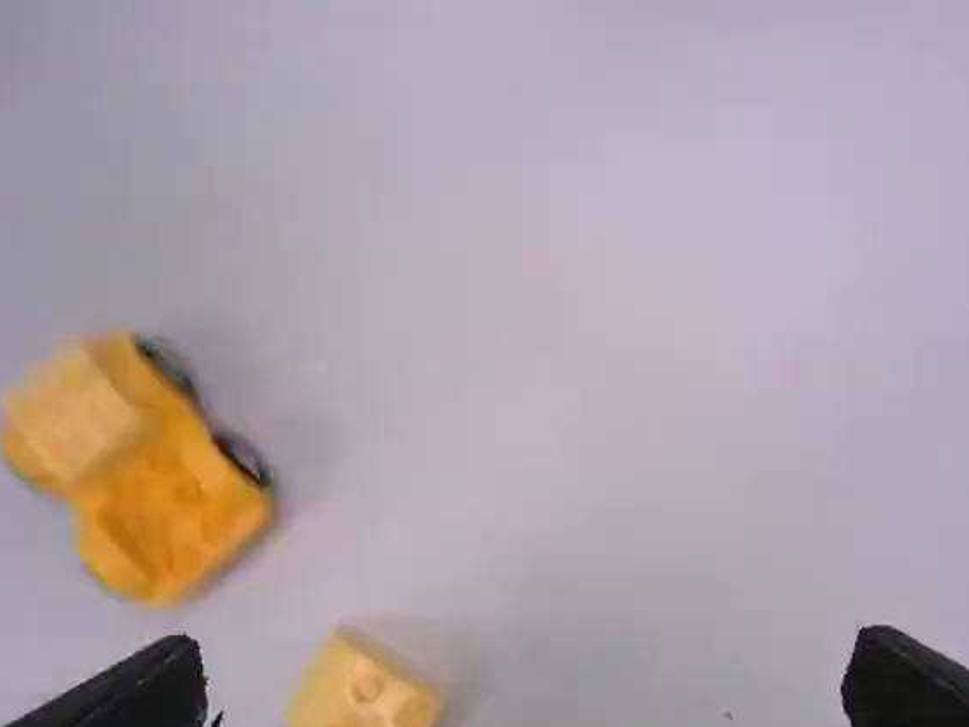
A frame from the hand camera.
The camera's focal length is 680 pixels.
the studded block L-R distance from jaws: left by 5.3 cm
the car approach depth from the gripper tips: 12.6 cm
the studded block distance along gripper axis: 8.5 cm
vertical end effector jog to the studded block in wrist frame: down by 10.4 cm
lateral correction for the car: left
